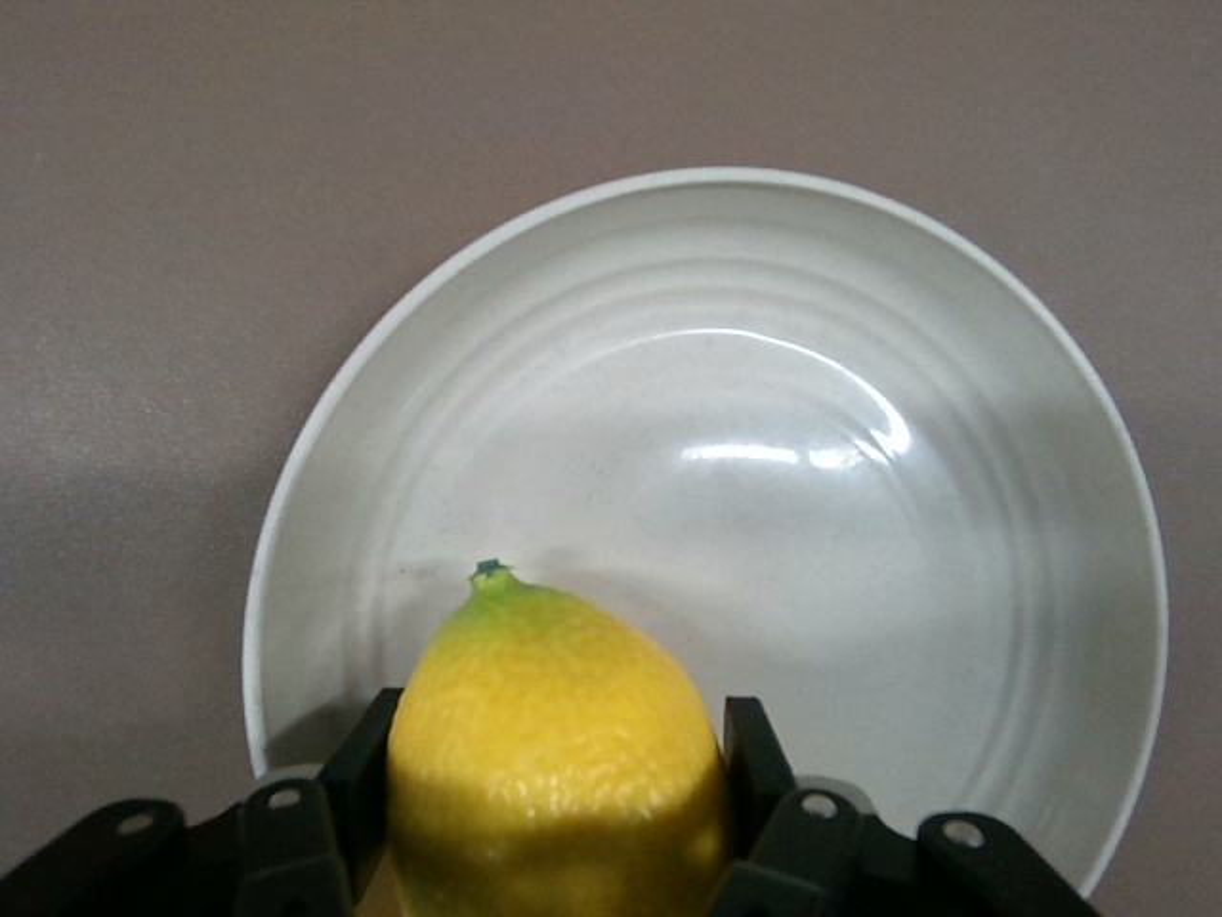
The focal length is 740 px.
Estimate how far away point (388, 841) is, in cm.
12.3
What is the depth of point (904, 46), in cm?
18.2
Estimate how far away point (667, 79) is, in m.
0.173
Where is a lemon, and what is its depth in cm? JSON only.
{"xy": [554, 746], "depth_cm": 11.6}
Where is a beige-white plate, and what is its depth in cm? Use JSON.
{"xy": [860, 537], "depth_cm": 17.6}
